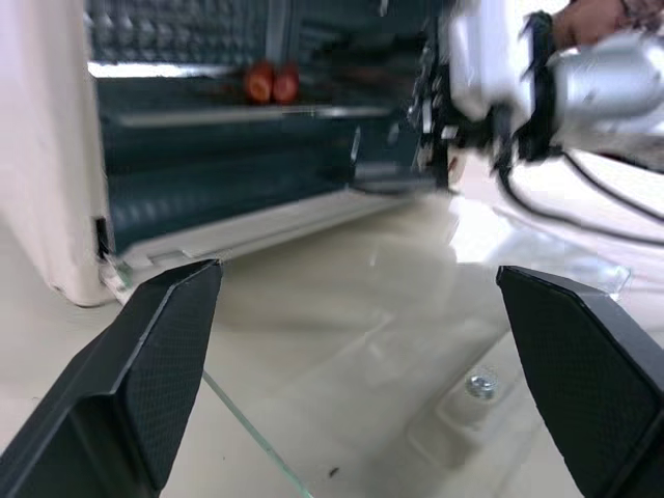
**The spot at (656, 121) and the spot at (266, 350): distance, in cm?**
24.5

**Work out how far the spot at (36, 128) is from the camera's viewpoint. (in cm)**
14.8

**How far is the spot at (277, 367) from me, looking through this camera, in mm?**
188

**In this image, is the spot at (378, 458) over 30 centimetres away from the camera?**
Nope.

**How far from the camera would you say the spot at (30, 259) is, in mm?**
209

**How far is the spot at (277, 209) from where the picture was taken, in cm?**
26.0

